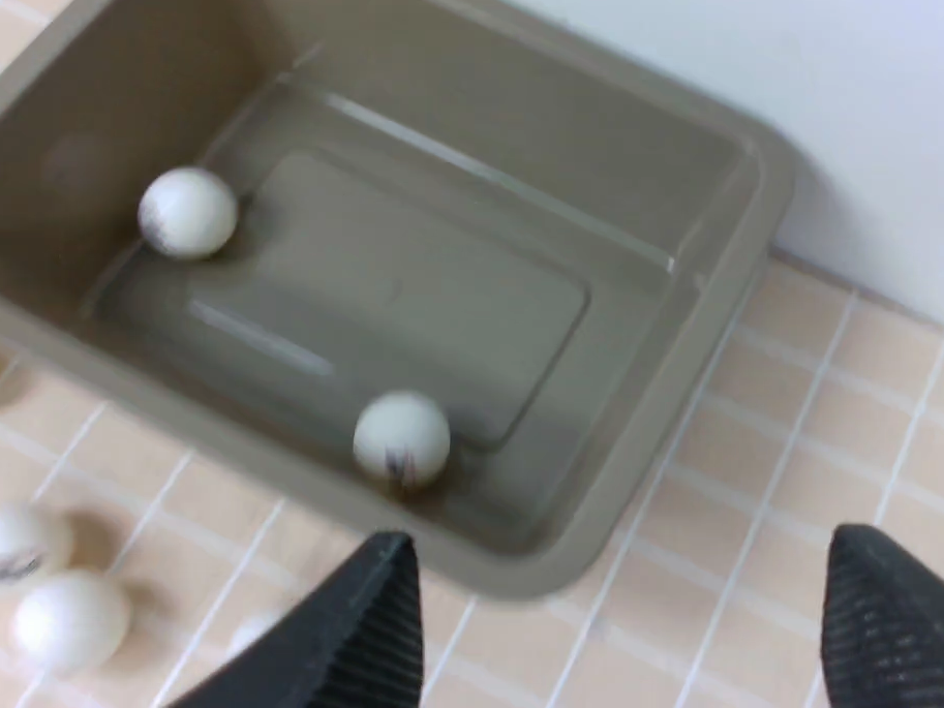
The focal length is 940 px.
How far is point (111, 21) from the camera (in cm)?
39.8
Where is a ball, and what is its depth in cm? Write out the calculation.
Position in the image: (189, 205)
Opposite edges: (158, 250), (217, 177)
Apparent size = √((217 - 158)² + (250 - 177)²) = 94 px
Physical size ≈ 4.3 cm
Distance from the camera = focal length · physical size / apparent size = 940 · 4.3 / 94 = 43.0 cm
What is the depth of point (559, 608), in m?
0.397
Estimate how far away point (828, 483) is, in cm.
42.2
